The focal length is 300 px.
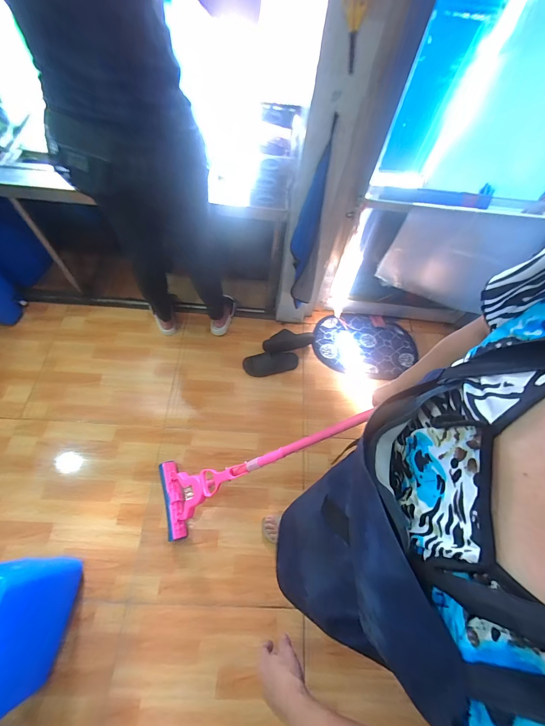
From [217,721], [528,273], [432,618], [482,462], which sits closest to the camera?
[432,618]

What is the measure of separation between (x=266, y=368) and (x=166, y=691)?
1202mm

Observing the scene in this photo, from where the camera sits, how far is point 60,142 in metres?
0.687

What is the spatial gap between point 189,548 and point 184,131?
4.425 feet

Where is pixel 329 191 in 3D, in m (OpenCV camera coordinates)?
(0.195, -0.589, 1.034)

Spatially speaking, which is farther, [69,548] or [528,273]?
[69,548]

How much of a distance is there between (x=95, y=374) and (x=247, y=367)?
749 mm

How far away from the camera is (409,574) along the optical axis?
0.194 metres

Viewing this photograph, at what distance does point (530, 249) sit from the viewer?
119.3cm

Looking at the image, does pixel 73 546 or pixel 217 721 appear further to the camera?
pixel 73 546

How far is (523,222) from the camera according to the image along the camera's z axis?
1.151 meters

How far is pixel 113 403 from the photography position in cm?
140.2

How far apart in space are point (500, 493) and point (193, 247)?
1.374 metres

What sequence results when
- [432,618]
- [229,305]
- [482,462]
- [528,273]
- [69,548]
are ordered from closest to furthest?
[432,618]
[482,462]
[528,273]
[69,548]
[229,305]

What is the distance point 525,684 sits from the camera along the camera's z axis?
0.139 meters

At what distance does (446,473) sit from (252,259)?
4.758 ft

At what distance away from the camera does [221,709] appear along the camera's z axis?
3.108 feet

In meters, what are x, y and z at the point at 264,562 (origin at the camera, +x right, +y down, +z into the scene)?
(-0.031, 0.754, 1.137)

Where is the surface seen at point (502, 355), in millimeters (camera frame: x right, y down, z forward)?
(171, -6, 224)

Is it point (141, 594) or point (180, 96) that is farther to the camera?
point (141, 594)

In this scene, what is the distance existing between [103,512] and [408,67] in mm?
1833

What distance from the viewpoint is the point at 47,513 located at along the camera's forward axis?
117.8 centimetres

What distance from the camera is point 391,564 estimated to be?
0.210 metres
